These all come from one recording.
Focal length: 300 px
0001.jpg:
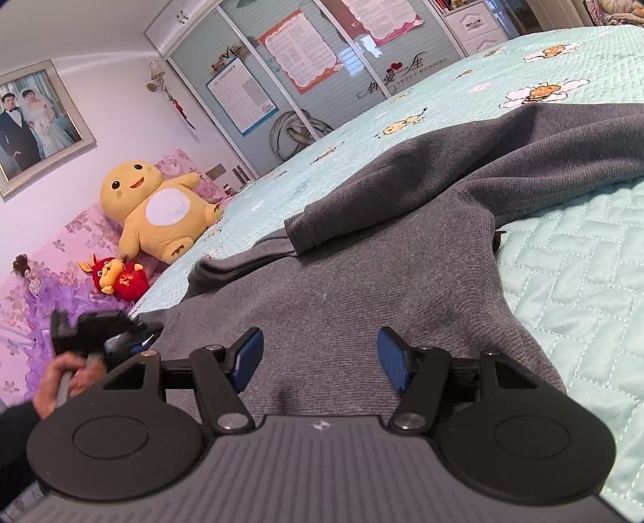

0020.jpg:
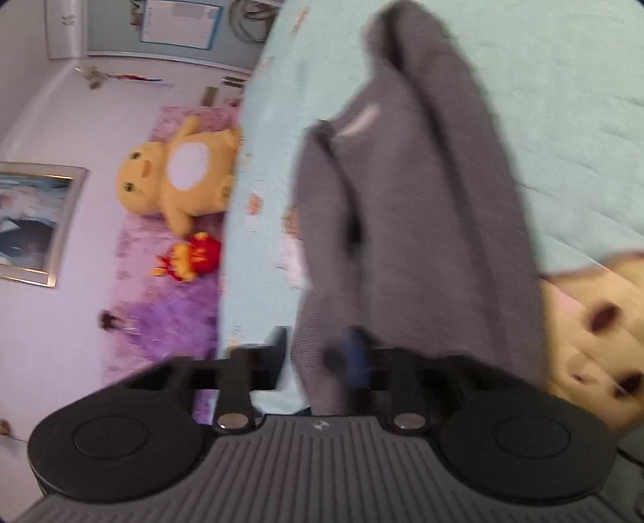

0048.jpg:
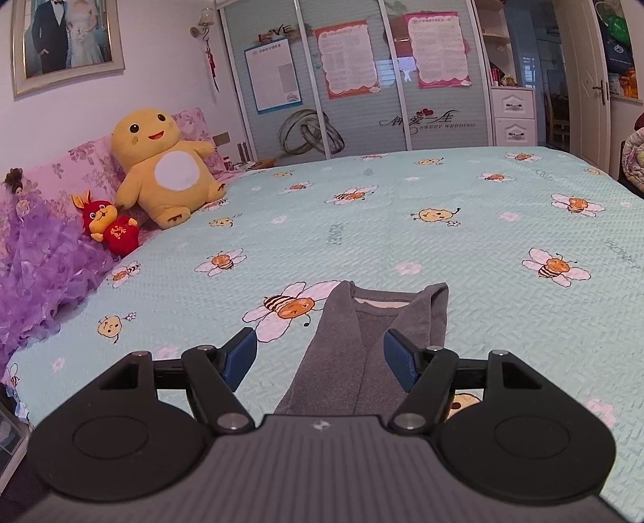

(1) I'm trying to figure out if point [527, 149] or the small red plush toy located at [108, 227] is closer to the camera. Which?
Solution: the small red plush toy located at [108, 227]
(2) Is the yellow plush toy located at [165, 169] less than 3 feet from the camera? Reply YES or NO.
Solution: NO
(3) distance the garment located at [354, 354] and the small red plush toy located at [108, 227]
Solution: 3.6 feet
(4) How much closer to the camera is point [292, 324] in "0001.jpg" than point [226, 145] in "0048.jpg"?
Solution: 6.6 feet
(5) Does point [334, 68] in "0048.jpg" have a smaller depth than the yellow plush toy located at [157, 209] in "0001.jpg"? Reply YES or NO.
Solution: NO
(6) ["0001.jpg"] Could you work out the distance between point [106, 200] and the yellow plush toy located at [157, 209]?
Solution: 0.9 feet
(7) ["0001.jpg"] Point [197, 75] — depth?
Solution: 6.9 feet
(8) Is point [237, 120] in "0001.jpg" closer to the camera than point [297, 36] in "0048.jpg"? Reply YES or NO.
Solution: NO
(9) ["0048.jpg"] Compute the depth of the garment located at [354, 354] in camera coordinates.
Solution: 1.2 feet
